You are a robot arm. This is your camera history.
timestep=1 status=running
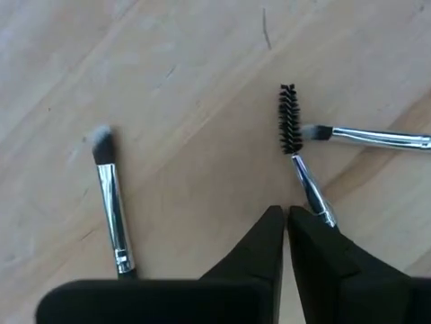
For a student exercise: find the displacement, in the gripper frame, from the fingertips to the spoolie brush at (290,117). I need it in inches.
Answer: right by 0.1, then up by 1.4, then forward by 0.2
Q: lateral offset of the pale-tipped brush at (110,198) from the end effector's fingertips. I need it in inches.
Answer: left by 2.5
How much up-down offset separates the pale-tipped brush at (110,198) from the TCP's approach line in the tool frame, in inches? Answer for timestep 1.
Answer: up by 0.3
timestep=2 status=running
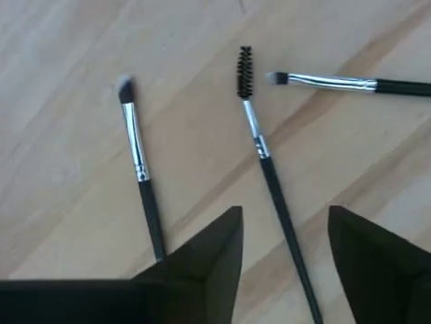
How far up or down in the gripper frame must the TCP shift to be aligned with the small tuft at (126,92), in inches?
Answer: up by 1.5
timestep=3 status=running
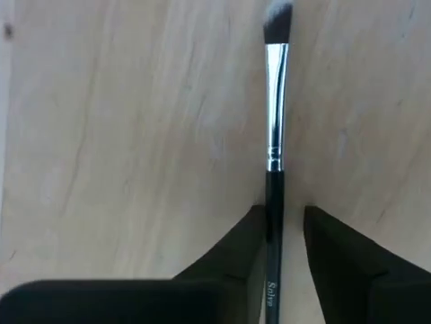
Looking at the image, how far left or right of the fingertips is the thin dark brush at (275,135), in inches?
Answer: left by 0.2
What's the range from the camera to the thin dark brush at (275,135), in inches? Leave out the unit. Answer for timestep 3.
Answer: 3.0
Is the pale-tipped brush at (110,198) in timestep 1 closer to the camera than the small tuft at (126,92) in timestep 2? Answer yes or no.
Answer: Yes.
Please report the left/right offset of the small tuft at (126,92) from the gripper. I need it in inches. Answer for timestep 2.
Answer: left by 3.0
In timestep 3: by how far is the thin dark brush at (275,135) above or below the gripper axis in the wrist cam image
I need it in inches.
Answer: up by 1.4
